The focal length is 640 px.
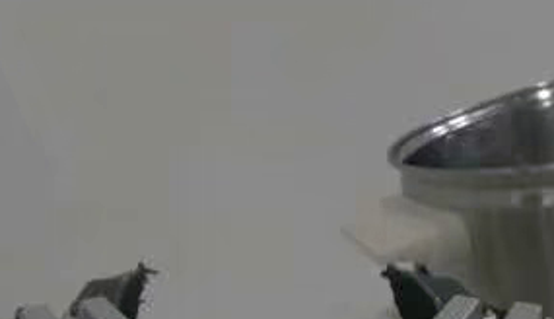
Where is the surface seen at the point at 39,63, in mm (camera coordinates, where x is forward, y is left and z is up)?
(589, 225, 91)

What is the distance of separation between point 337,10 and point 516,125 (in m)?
0.21

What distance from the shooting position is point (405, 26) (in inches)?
24.80

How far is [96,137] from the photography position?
0.61m

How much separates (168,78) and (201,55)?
39 millimetres

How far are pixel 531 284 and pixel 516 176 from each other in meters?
0.05

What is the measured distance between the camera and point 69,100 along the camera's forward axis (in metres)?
0.60

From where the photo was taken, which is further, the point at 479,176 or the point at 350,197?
the point at 350,197

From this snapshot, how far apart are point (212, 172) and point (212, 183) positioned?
0.01m

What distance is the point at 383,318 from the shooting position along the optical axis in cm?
67.8

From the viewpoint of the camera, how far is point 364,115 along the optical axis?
2.108ft

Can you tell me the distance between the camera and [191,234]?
64.2cm

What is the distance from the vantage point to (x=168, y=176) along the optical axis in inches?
24.71

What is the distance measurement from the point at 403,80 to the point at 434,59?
3.7 cm

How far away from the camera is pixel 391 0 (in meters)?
0.62

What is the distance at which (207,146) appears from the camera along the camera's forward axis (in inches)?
24.71

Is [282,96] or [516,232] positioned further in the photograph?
[282,96]

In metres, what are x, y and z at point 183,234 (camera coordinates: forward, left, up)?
(0.641, 0.095, -0.074)

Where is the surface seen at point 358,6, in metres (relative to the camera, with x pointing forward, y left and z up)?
(0.621, -0.078, 0.148)

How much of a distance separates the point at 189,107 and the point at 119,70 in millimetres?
76

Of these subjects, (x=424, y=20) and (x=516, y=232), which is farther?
(x=424, y=20)
